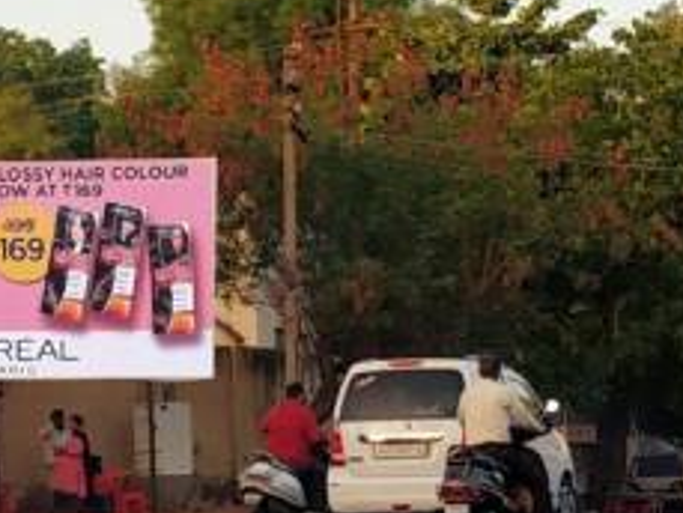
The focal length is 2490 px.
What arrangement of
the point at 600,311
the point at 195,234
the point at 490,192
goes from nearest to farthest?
the point at 195,234
the point at 490,192
the point at 600,311

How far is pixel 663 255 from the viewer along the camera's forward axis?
167ft

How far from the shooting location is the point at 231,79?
41.8m

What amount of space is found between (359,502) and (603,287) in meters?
29.3

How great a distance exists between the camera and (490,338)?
146 feet

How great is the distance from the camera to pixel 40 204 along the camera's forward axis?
1415 inches

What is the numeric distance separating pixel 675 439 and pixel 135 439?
3181 cm

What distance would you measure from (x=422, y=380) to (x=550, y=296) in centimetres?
2792

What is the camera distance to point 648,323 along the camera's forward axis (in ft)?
167

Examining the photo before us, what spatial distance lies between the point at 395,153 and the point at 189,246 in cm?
709

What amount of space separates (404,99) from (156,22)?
62.0 ft

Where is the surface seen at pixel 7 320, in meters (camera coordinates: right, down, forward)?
(-4.82, 0.92, 35.80)

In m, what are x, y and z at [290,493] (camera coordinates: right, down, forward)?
(-0.55, 2.58, 27.08)

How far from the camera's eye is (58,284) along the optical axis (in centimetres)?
3576

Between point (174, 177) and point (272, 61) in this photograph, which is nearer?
point (174, 177)

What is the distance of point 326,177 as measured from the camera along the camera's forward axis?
136ft

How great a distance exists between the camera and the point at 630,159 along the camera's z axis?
5087 centimetres

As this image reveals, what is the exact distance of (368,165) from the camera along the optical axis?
41381 millimetres

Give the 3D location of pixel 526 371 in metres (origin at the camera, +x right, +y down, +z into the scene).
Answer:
(3.65, 2.28, 49.86)

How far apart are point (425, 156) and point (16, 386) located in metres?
8.43

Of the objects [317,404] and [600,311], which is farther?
[600,311]

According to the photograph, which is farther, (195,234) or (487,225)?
(487,225)

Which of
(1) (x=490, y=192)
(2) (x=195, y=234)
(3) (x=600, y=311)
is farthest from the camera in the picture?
(3) (x=600, y=311)
